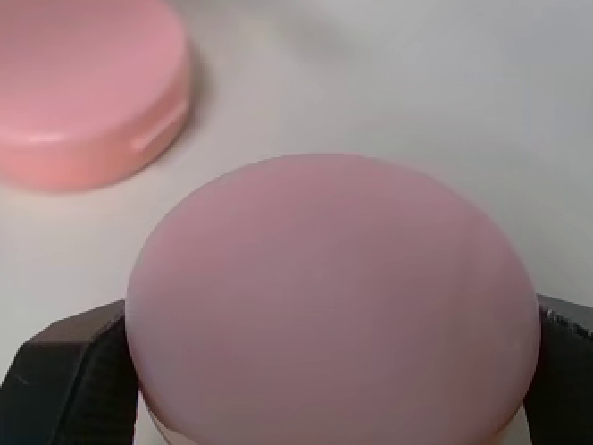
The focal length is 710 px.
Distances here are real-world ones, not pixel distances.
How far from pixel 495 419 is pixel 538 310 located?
0.73 inches

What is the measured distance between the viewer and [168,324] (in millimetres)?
87

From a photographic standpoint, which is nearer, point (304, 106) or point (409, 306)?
point (409, 306)

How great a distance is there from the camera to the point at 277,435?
0.079 metres

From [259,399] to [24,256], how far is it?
73mm

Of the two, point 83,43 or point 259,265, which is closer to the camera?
point 259,265

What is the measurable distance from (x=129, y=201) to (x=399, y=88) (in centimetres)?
6.7

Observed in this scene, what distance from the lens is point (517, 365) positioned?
0.084 metres

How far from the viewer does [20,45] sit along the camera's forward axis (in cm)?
15.1

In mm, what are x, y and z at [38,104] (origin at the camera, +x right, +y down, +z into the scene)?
(-52, -24, 139)

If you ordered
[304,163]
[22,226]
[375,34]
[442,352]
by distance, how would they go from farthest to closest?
[375,34] > [22,226] > [304,163] > [442,352]

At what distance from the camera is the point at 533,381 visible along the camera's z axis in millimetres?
93

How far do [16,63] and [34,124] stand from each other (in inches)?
0.76

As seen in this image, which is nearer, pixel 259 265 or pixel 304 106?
pixel 259 265

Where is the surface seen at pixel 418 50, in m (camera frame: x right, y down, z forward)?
(0.029, -0.041, 0.173)

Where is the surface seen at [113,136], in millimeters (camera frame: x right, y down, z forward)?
(-36, -17, 136)

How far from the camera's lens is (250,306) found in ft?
0.290

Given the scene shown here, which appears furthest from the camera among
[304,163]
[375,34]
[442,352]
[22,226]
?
[375,34]

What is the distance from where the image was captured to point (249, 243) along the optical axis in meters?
0.095

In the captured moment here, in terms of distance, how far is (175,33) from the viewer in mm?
154

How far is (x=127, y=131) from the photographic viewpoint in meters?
0.137

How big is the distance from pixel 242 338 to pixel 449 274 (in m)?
0.028
